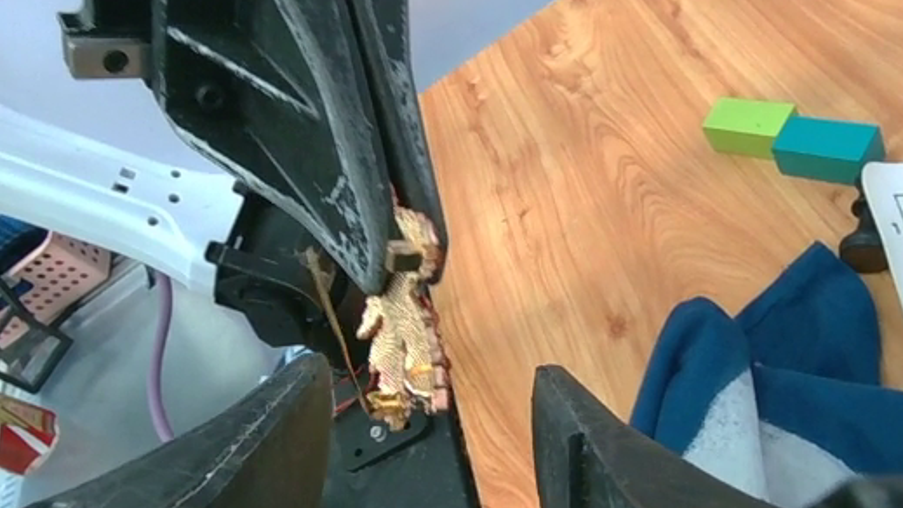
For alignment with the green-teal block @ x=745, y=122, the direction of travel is right.
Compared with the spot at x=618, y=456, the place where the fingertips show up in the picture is higher.
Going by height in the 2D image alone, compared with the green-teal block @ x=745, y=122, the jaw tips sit lower.
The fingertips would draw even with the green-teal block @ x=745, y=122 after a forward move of 10.9 in.
